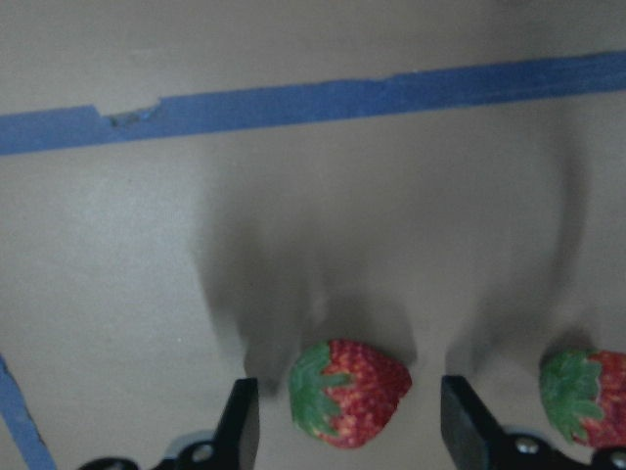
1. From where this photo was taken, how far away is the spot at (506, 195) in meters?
0.129 m.
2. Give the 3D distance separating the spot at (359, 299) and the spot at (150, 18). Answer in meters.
0.094 m.
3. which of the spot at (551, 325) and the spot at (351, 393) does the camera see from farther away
The spot at (551, 325).
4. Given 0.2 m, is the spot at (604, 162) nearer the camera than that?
Yes.
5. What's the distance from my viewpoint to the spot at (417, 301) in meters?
0.141 m.
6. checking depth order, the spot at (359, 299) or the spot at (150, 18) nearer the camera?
The spot at (150, 18).
